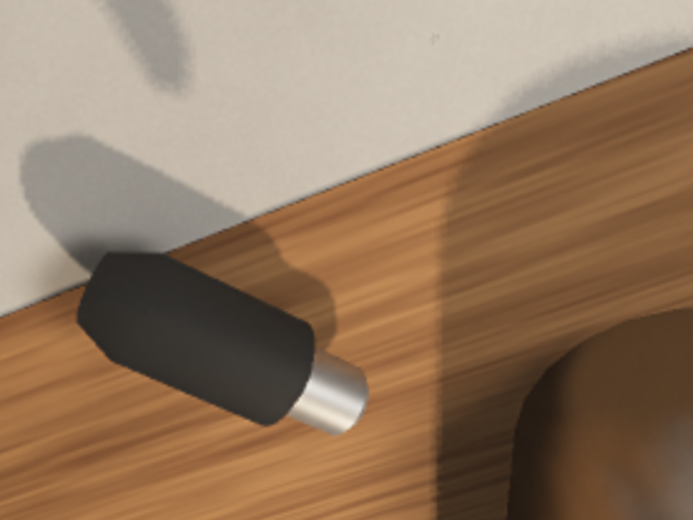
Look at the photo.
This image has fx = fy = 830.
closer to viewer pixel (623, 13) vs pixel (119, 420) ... pixel (623, 13)
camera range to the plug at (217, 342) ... 11.9 cm
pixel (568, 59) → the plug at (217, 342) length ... 6.3 cm
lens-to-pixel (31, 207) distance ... 12.0 cm
